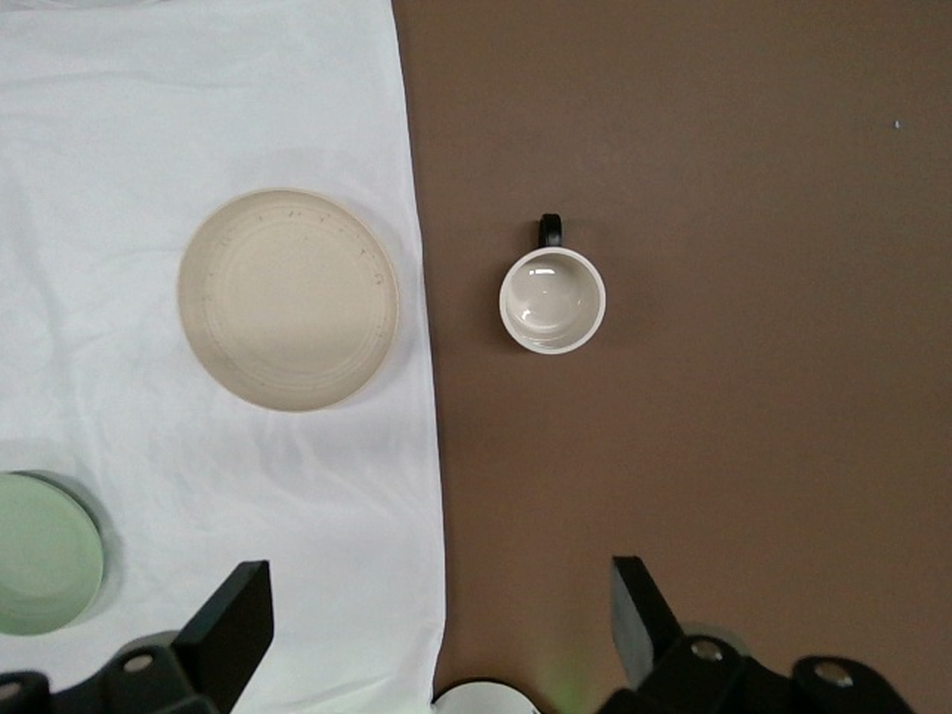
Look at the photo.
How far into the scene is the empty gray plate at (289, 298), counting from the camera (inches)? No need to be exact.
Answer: Looks like 23 inches.
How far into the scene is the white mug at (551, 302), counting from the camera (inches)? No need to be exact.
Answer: Looks like 23 inches.
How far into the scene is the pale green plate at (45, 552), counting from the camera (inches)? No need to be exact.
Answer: Looks like 26 inches.
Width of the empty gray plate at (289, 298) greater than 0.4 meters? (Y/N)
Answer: N
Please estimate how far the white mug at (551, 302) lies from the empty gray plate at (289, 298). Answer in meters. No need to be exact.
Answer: Roughly 0.27 meters.
